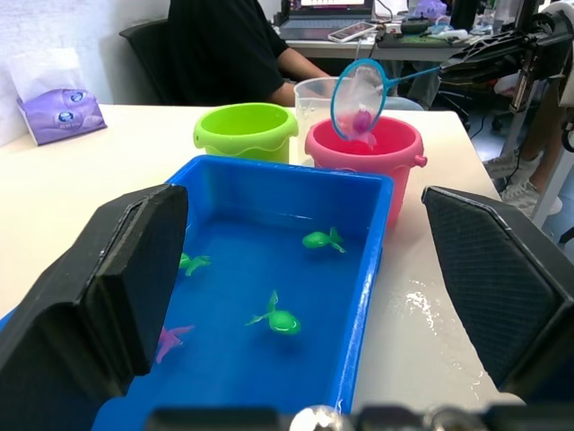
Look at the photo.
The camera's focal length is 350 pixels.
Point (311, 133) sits 14.5 in from the camera.
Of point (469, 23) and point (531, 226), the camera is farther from point (469, 23).
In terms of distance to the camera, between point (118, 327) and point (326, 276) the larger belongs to point (326, 276).
